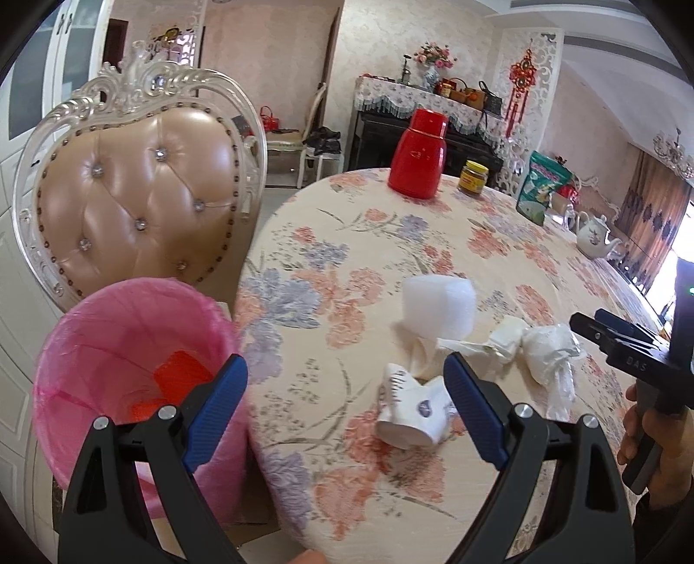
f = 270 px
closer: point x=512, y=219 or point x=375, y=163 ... Point x=512, y=219.
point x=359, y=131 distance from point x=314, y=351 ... 224.3 cm.
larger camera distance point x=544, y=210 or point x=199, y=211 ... Point x=544, y=210.
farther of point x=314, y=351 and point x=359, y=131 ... Point x=359, y=131.
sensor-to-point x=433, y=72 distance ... 187.2 cm.
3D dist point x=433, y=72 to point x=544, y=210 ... 213.4 cm.
